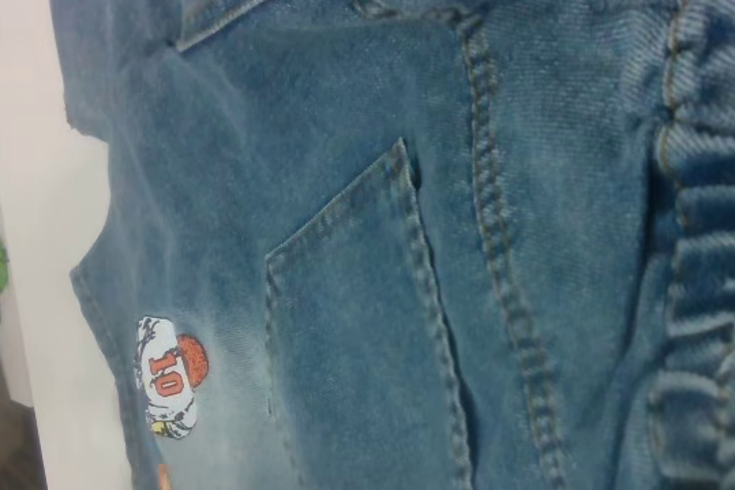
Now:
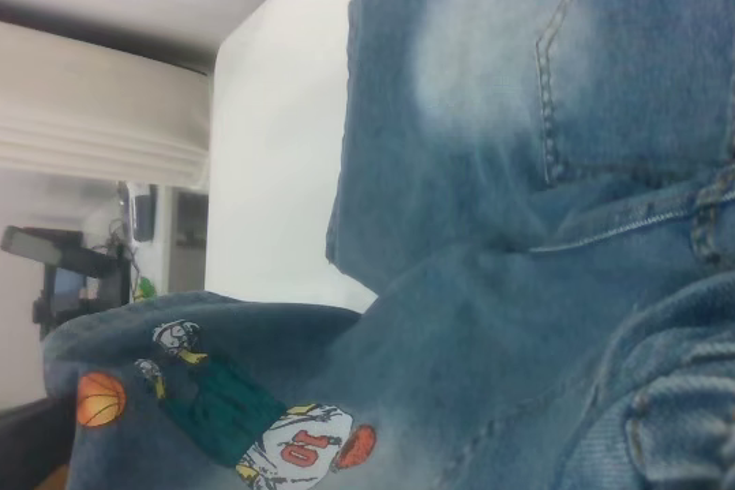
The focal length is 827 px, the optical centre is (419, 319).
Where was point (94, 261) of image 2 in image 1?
out of view
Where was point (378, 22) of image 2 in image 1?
out of view
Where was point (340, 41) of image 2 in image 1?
out of view
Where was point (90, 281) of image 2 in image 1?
out of view
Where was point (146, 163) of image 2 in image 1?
out of view
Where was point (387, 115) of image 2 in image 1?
out of view
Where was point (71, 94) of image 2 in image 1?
out of view
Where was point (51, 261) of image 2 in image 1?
out of view
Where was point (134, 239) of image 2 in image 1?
out of view
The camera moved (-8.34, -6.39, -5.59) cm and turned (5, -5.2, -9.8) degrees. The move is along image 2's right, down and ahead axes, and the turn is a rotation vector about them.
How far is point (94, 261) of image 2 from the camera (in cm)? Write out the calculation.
Same point in image 1: out of view, so can't triangulate
Depth ≈ 235.4 cm
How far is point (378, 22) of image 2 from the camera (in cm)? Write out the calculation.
Same point in image 1: out of view, so can't triangulate
Depth ≈ 53.2 cm
